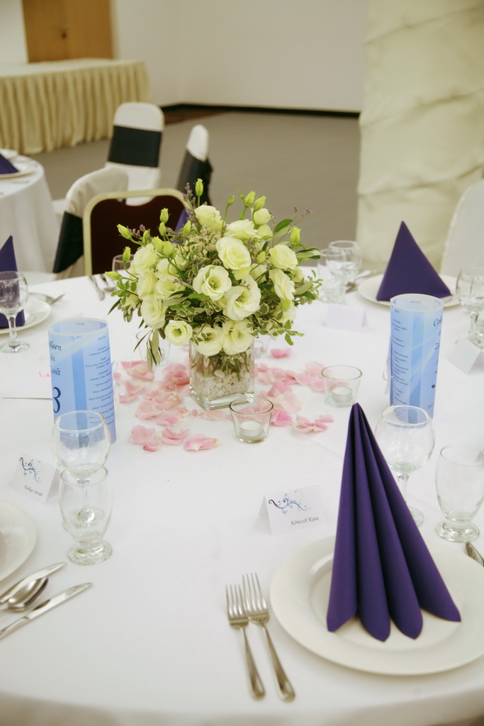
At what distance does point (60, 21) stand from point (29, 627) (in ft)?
39.1

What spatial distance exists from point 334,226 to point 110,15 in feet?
24.6

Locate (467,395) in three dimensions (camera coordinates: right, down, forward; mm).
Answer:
(492, 70, 1611)

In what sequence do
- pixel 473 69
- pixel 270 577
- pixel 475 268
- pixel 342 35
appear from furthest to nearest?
pixel 342 35 > pixel 473 69 > pixel 475 268 > pixel 270 577

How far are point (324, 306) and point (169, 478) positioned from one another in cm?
97

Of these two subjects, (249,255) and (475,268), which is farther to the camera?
(475,268)

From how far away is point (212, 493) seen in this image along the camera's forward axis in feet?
4.20

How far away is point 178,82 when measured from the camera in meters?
13.6

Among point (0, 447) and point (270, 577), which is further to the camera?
point (0, 447)

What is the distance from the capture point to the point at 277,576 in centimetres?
103

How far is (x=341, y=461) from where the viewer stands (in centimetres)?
137

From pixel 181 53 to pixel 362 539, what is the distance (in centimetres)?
1386

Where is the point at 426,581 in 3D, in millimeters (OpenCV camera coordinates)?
(240, 283, 959)

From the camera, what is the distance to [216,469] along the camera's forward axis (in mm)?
1353

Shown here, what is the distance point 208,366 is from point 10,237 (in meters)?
0.82

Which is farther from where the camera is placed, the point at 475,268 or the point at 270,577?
the point at 475,268

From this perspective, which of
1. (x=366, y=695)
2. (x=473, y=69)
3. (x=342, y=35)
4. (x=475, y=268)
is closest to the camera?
(x=366, y=695)

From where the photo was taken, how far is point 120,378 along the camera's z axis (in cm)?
171

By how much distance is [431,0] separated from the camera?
364 cm

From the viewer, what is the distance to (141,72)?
1077 centimetres

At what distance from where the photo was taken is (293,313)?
1462mm

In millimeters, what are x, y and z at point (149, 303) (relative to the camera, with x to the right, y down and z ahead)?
(-178, -115, 1417)

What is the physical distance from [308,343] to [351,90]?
37.0ft
